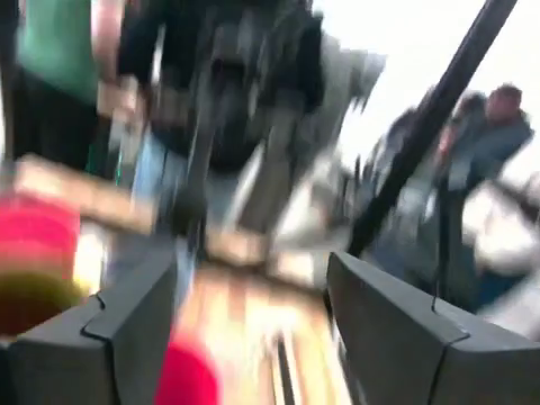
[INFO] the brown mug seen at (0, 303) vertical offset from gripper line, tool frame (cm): down: 10.5
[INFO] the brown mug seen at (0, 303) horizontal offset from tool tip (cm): left: 17.9
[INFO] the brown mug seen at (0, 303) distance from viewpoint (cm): 26.9
